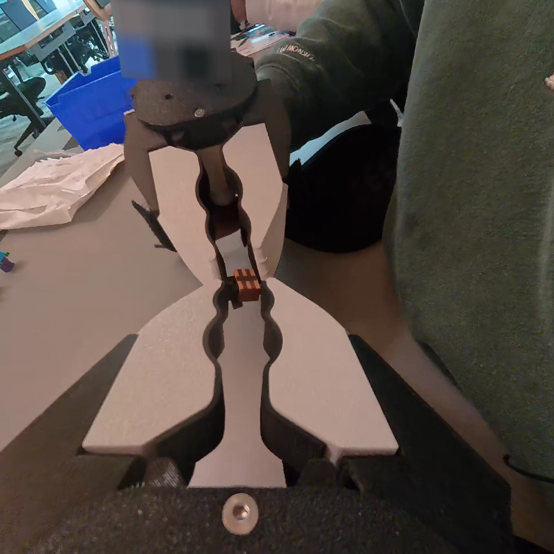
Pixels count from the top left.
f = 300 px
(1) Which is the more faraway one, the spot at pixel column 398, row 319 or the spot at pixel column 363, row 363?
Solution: spot at pixel column 398, row 319
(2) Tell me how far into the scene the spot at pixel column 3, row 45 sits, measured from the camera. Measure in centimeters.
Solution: 248.9
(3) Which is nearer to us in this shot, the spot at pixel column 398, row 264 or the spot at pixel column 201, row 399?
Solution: spot at pixel column 201, row 399
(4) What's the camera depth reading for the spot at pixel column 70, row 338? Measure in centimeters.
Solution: 27.6
